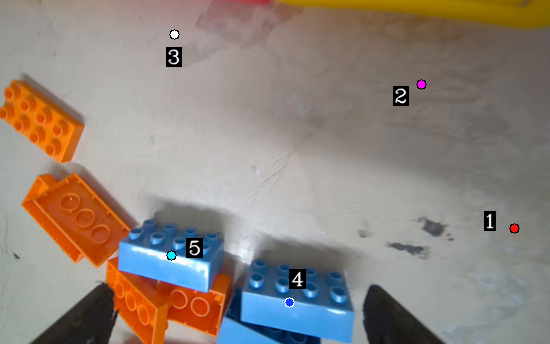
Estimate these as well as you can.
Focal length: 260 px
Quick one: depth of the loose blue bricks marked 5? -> 0.157 m
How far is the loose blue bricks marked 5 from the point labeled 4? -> 0.076 m
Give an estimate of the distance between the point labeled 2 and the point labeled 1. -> 0.093 m
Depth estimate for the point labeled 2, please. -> 0.157 m
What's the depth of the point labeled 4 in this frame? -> 0.156 m
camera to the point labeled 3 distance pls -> 0.161 m
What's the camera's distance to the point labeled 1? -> 0.169 m
